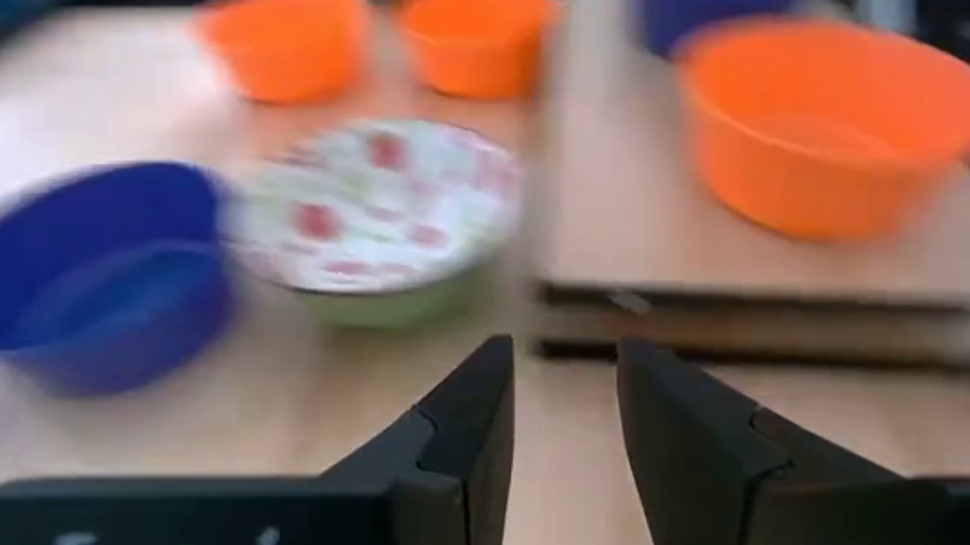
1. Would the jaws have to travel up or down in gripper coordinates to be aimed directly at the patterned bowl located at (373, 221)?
Down.
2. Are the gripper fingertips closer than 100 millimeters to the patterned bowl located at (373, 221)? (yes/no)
No.
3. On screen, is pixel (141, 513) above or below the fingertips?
Below.
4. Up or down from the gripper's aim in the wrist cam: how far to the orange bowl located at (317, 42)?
Up by 62 millimeters.
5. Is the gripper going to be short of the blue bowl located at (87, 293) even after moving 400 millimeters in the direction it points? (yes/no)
No.
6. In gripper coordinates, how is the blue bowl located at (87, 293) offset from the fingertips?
Left by 221 millimeters, down by 55 millimeters, forward by 165 millimeters.
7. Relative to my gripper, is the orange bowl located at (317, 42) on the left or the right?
Left.
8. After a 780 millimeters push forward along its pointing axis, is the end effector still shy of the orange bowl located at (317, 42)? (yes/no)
No.
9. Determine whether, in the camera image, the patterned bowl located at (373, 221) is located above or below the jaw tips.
Above.
